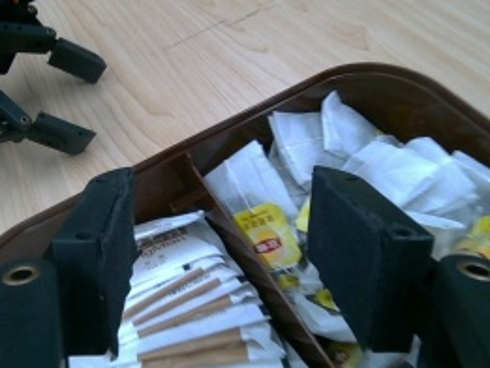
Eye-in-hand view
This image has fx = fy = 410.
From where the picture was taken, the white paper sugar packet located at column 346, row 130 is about 21.9 cm away.
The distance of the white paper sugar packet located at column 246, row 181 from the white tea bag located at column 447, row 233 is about 9.2 cm.
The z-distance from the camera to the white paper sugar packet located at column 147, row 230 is 21.0 cm.
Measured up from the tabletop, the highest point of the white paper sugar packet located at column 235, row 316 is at 4.2 cm.
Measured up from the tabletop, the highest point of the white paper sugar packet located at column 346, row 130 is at 4.7 cm.
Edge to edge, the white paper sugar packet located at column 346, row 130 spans 2.8 cm.
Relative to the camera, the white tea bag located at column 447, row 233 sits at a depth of 17.6 cm.
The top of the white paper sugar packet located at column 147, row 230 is 3.4 cm above the tabletop.
